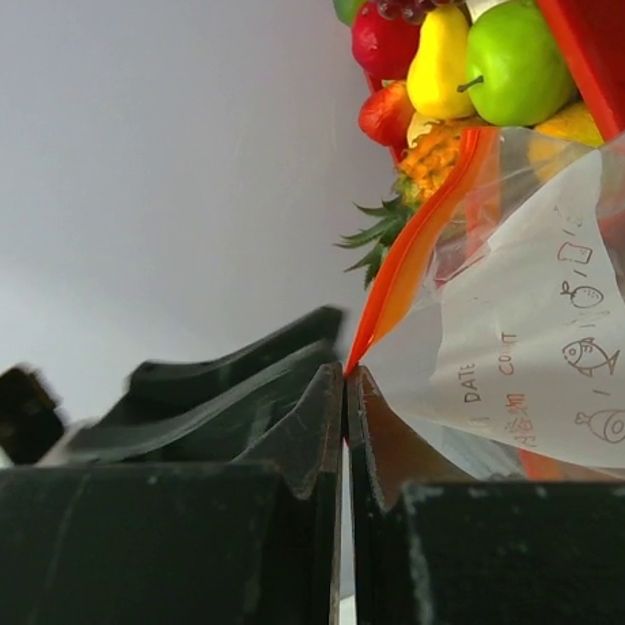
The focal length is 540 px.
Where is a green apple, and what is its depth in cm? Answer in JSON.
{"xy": [521, 82], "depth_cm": 32.4}
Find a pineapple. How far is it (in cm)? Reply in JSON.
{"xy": [427, 166], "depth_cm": 45.4}
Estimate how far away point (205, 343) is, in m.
0.686
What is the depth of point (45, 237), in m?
0.608
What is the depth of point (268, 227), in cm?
67.7
